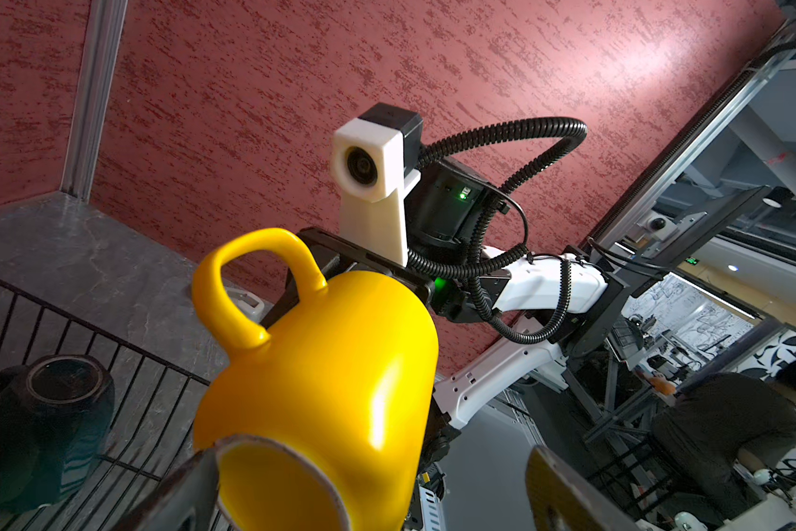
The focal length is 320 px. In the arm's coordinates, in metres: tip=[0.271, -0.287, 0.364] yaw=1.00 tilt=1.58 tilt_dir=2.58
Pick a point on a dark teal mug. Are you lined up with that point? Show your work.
Dark teal mug: at (52, 423)
Where the gripper would land if it went straight down: (371, 463)
Gap right in the image: about -0.158 m
Gap up in the image: about 0.114 m
Image right, in the arm's axes = (cos(yaw), sin(yaw)) = (cos(1.00), sin(1.00)) = (0.540, 0.841)
Image up, in the arm's axes = (-sin(yaw), cos(yaw)) = (-0.841, 0.540)
Move = gap right * image right + gap up * image up = -0.158 * (0.540, 0.841) + 0.114 * (-0.841, 0.540) = (-0.181, -0.071) m
Goal = tip + move = (0.271, -0.287) + (-0.181, -0.071) = (0.090, -0.358) m
Distance to move = sqrt((-0.181)^2 + (-0.071)^2) = 0.194 m
Lined up (within 0.02 m)? 0.194 >= 0.02, so no
